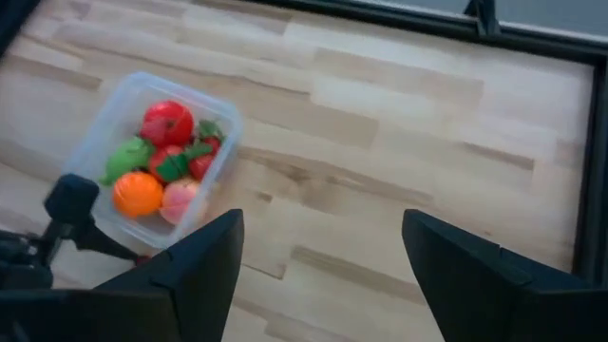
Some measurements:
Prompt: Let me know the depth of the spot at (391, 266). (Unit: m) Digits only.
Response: 0.339

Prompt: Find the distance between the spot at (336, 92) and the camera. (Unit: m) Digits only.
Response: 0.411

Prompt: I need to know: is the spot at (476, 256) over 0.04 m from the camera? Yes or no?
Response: Yes

